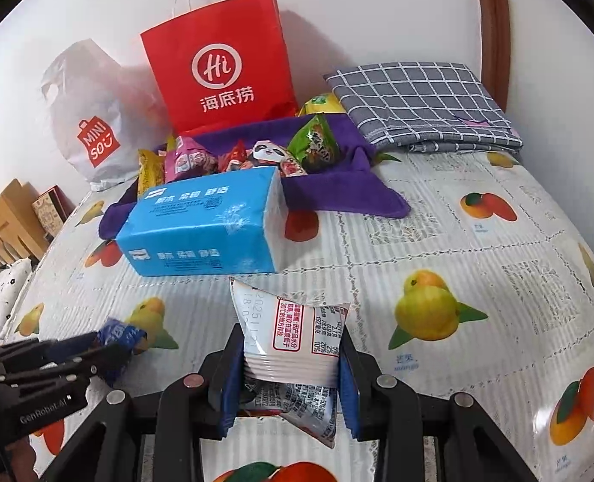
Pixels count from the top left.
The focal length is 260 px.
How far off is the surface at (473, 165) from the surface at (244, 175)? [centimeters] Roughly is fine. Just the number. 33
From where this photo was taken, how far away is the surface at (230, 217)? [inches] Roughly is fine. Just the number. 8
